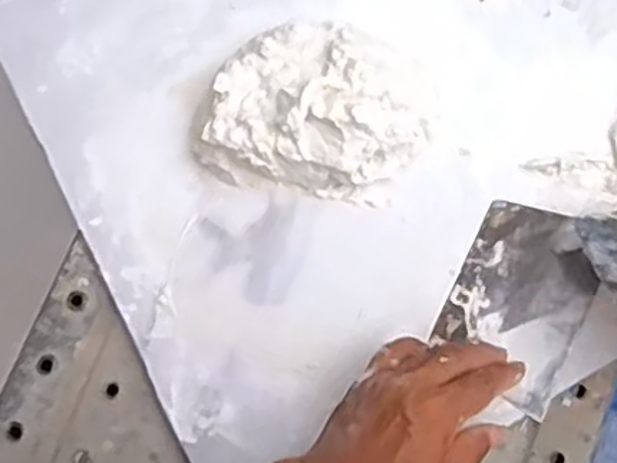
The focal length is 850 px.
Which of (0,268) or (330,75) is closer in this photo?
(330,75)

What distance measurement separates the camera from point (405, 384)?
0.522m

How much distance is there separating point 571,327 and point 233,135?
0.947 feet

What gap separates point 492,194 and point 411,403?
20.5 cm

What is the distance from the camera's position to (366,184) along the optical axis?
664 millimetres

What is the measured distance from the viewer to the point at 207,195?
679 mm

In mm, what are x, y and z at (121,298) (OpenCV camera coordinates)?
(-139, 51, 676)

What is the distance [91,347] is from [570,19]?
0.464m

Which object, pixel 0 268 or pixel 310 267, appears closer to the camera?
pixel 310 267

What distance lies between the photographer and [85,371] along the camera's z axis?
688mm

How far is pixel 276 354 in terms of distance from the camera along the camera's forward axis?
25.40 inches

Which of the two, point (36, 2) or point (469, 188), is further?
point (36, 2)

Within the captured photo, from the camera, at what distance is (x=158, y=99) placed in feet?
2.381

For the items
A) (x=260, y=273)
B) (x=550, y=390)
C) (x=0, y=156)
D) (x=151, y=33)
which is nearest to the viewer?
(x=550, y=390)

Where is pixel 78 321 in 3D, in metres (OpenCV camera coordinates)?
(-0.175, 0.070, 0.697)

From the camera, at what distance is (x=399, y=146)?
63.9 centimetres

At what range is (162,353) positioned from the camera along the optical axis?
0.665m

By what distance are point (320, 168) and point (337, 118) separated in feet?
0.175

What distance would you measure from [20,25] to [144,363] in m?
0.315

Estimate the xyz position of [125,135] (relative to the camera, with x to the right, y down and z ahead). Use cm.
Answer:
(-14.6, -7.9, 72.2)

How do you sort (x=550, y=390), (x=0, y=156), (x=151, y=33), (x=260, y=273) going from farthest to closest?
1. (x=0, y=156)
2. (x=151, y=33)
3. (x=260, y=273)
4. (x=550, y=390)

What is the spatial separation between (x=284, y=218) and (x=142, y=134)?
140 millimetres

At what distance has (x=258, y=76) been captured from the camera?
65.1 centimetres
